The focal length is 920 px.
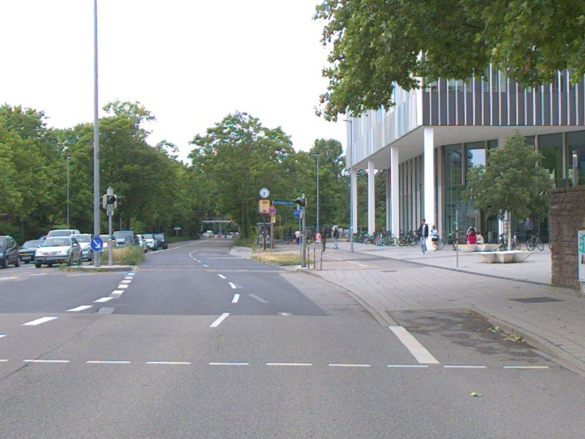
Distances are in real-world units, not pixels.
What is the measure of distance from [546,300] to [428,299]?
10.1ft

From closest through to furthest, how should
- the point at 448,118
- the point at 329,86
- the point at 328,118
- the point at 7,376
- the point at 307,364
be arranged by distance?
the point at 7,376 → the point at 307,364 → the point at 328,118 → the point at 329,86 → the point at 448,118

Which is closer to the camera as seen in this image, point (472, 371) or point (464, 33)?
point (472, 371)

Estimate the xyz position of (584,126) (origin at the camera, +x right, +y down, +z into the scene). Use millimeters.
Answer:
(20579, -6236, 63943)

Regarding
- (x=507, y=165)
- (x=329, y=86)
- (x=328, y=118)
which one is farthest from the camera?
(x=507, y=165)

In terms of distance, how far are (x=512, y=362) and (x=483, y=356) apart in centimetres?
69

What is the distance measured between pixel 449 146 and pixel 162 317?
64586 millimetres

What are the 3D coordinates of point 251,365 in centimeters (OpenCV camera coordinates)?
(-47, 162, 1070)

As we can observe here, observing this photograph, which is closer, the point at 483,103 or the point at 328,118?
the point at 328,118

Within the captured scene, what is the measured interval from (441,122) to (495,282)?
3843cm

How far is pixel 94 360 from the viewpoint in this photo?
36.4ft

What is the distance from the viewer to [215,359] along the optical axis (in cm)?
1124

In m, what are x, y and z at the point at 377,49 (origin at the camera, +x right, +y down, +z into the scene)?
(1.58, -3.04, 17.15)

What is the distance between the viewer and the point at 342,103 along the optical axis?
1820 cm

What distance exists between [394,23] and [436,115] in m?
46.3

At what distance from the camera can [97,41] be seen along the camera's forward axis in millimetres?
39020

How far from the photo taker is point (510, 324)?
48.6ft

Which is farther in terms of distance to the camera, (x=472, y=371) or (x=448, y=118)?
(x=448, y=118)

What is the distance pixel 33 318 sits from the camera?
16.7m

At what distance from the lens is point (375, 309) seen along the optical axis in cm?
1912

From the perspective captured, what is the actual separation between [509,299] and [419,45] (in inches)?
218

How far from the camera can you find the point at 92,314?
1737 cm

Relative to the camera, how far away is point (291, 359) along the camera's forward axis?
11284 millimetres
